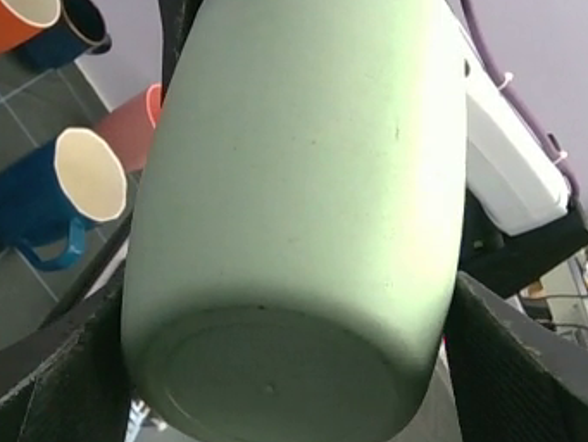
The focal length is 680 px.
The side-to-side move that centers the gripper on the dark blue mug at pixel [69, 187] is 0.186 m left.
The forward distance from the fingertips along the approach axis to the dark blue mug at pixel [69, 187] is 0.274 m.
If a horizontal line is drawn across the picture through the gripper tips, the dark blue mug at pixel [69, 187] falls above it.
